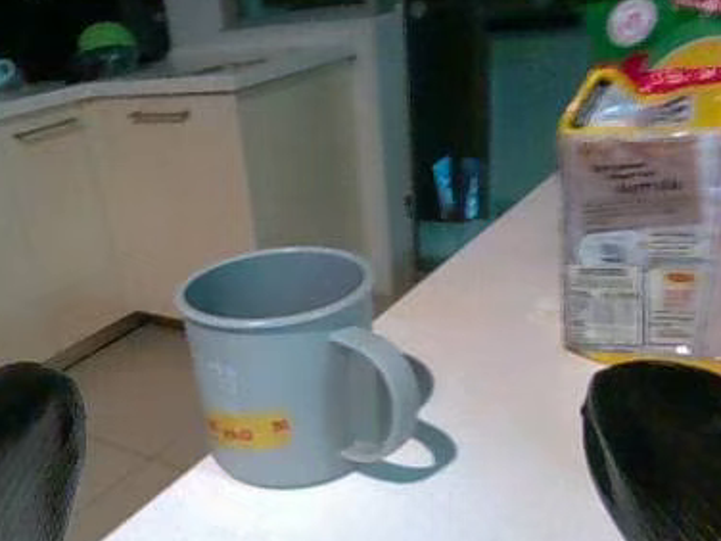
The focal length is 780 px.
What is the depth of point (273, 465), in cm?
30.9
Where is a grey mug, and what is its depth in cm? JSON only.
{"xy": [307, 394], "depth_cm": 29.5}
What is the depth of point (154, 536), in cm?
30.1
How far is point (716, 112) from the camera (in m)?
0.320
